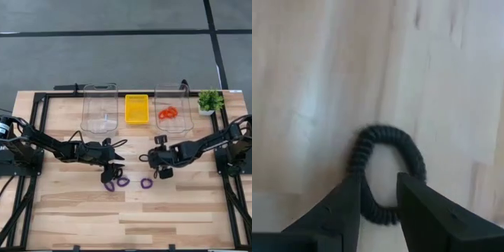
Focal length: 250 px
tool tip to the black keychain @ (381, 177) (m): 0.024
